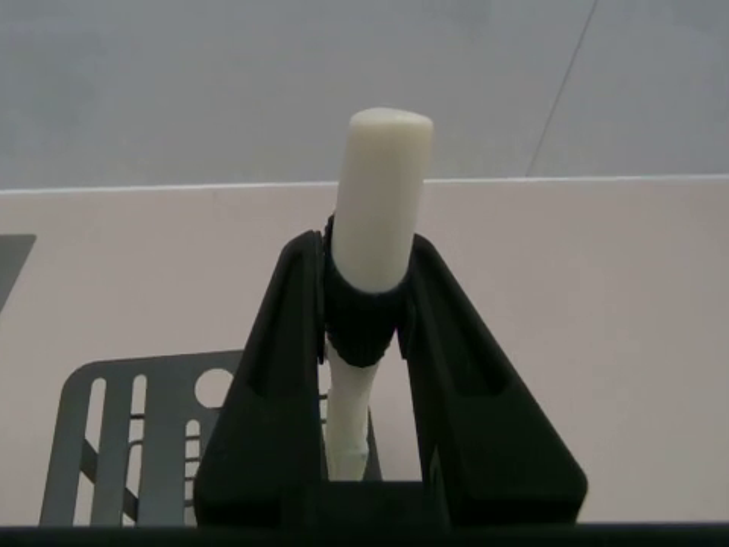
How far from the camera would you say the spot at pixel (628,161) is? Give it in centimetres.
About 57.8cm
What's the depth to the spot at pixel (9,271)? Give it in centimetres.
About 42.4cm
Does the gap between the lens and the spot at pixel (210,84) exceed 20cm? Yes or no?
Yes
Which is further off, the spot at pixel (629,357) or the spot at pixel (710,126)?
The spot at pixel (710,126)
